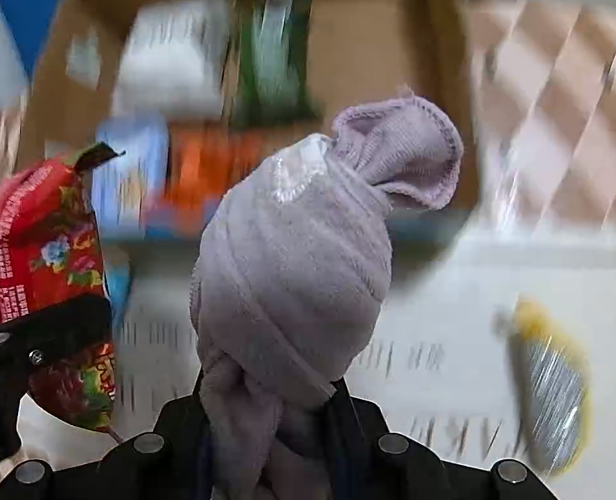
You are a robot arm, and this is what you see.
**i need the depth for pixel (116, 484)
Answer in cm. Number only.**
5.8

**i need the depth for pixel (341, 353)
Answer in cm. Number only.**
9.2

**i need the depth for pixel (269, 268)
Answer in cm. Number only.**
8.2

